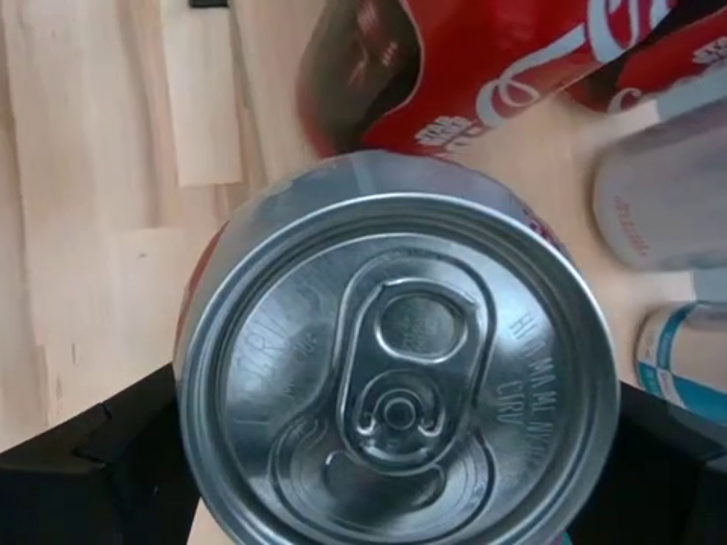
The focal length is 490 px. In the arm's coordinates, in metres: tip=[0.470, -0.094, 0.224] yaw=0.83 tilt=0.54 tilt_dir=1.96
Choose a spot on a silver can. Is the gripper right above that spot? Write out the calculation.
Silver can: at (399, 395)
Going straight down, the gripper lands at: (373, 358)
Gap right in the image ≈ -0.010 m (measured parallel to the ground, though from here the point appears right of the landing spot)
Gap up in the image ≈ -0.004 m
Image right, in the arm's axes = (cos(yaw), sin(yaw)) = (cos(0.83), sin(0.83)) = (0.675, 0.738)
Image up, in the arm's axes = (-sin(yaw), cos(yaw)) = (-0.738, 0.675)
Move = gap right × image right + gap up × image up = -0.010 × (0.675, 0.738) + (-0.004) × (-0.738, 0.675) = (-0.004, -0.010) m
Goal = tip + move = (0.470, -0.094) + (-0.004, -0.010) = (0.466, -0.104) m
Length of the move = √((-0.004)² + (-0.010)²) = 0.011 m
Lined up (within 0.02 m)? 0.011 < 0.02, so yes
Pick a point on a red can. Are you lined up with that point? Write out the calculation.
Red can: at (426, 68)
Going straight down, the gripper lands at: (373, 358)
Gap right in the image ≈ 0.010 m
Gap up in the image ≈ 0.065 m
Image right, in the arm's axes = (cos(yaw), sin(yaw)) = (cos(0.83), sin(0.83)) = (0.675, 0.738)
Image up, in the arm's axes = (-sin(yaw), cos(yaw)) = (-0.738, 0.675)
Move = gap right × image right + gap up × image up = 0.010 × (0.675, 0.738) + 0.065 × (-0.738, 0.675) = (-0.041, 0.051) m
Goal = tip + move = (0.470, -0.094) + (-0.041, 0.051) = (0.429, -0.043) m
Length of the move = √((-0.041)² + 0.051²) = 0.065 m
Lined up (within 0.02 m)? 0.065 ≥ 0.02, so no
